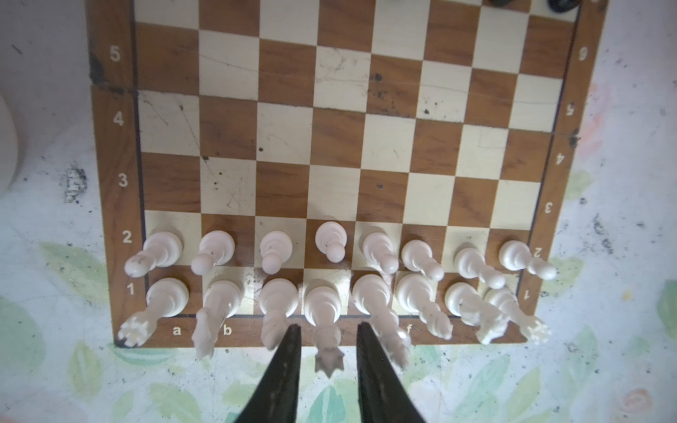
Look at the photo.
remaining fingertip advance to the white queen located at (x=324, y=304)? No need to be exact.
2 cm
